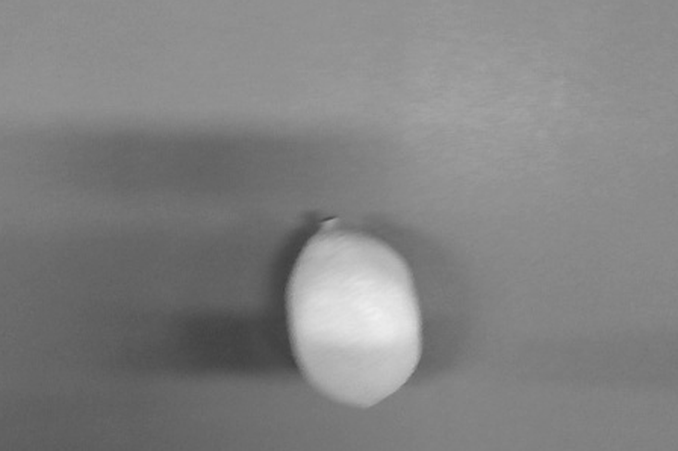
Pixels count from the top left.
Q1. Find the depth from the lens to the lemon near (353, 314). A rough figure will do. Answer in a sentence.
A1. Relative to the camera, the lemon near (353, 314) sits at a depth of 261 mm.

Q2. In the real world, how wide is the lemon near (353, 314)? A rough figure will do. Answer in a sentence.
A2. To fit around the lemon near (353, 314), the fingers should spread 71 mm.

